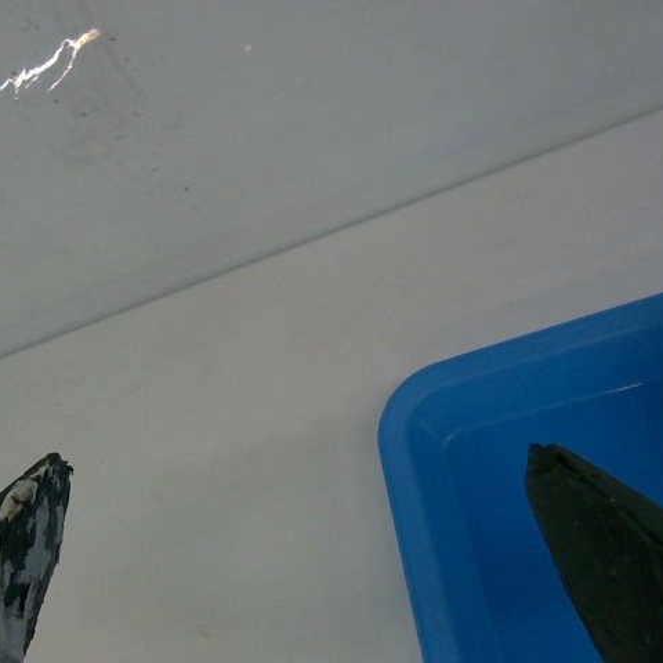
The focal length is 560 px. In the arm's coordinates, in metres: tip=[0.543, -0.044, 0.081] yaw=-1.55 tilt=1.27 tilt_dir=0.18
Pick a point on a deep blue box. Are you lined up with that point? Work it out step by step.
Deep blue box: pixel (591, 386)
Going straight down, the gripper lands at: (462, 630)
Error right in the picture ~ 0.075 m
Error up in the picture ~ 0.089 m
Picture right, in the arm's axes = (cos(yaw), sin(yaw)) = (cos(-1.55), sin(-1.55)) = (0.021, -1.000)
Picture up, in the arm's axes = (-sin(yaw), cos(yaw)) = (1.000, 0.021)
Move = error right * picture right + error up * picture up = 0.075 * (0.021, -1.000) + 0.089 * (1.000, 0.021) = (0.091, -0.073) m
New position = tip + move = (0.543, -0.044) + (0.091, -0.073) = (0.634, -0.117) m
Distance to move = sqrt(0.091**2 + (-0.073)**2) = 0.117 m
Lined up (within 0.02 m)? 0.117 >= 0.02, so no
